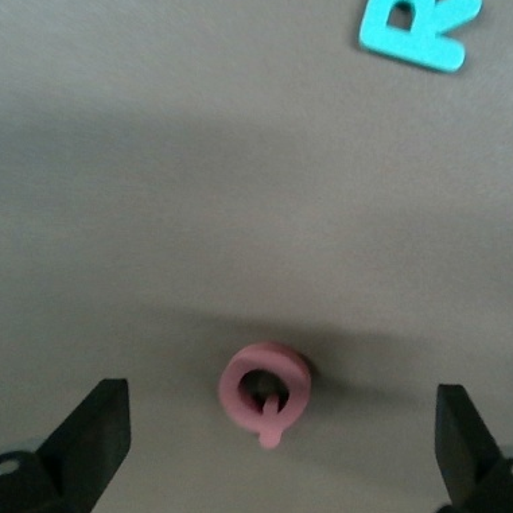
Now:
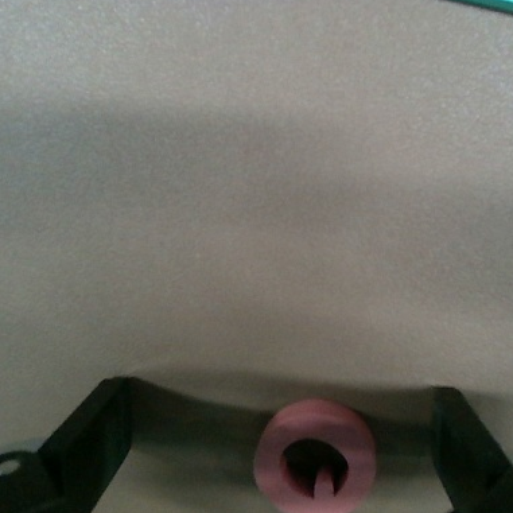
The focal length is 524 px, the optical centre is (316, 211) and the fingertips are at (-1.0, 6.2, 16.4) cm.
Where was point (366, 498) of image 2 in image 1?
[302, 417]
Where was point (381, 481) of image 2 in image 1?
[314, 403]
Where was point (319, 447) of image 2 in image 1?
[269, 376]
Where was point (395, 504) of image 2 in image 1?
[324, 422]
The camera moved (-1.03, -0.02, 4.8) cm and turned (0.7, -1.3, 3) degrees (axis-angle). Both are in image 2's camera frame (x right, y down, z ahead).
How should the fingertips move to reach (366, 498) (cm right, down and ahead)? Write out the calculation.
Same point in image 1: (302, 417)
Lens distortion: small
Without the rotation = (302, 417) rotated by (-0.7, 1.3, -3) degrees = (325, 425)
Shift in y = 425 - 498 = -73 px
Pixels from centre = 425 - 211 = 214 px
Depth = (focal length · move down - pixels from centre · move ahead) / shift = (524 · (-0.02) - 214 · 4.8) / (-73) = (-10.48 - 1027.2) / (-73) = -1037.68 / (-73) = 14.2 cm
Right of the camera = (x - centre x) · depth / focal length = (366 - 316) · 14.2 / 524 = 1.4 cm
Down from the camera = (y - centre y) · depth / focal length = (498 - 211) · 14.2 / 524 = 7.8 cm
From the fingertips = (right, down, depth) - fingertips = (1.4, 7.8, 14.2) - (-1.0, 6.2, 16.4) = (2.4, 1.6, -2.2) cm
Would the fingertips close on that exact spot? maybe
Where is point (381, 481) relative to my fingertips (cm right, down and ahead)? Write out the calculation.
Same point in image 1: (314, 403)
Lens distortion: small
Without the rotation = (314, 403) rotated by (-0.7, 1.3, -3) degrees = (336, 410)
Shift in y = 410 - 481 = -71 px
Pixels from centre = 410 - 211 = 199 px
Depth = (focal length · move down - pixels from centre · move ahead) / shift = (524 · (-0.02) - 199 · 4.8) / (-71) = (-10.48 - 955.2) / (-71) = -965.68 / (-71) = 13.6 cm
Right of the camera = (x - centre x) · depth / focal length = (381 - 316) · 13.6 / 524 = 1.7 cm
Down from the camera = (y - centre y) · depth / focal length = (481 - 211) · 13.6 / 524 = 7.0 cm
From the fingertips = (right, down, depth) - fingertips = (1.7, 7.0, 13.6) - (-1.0, 6.2, 16.4) = (2.7, 0.8, -2.8) cm
Would the fingertips close on that exact spot? maybe
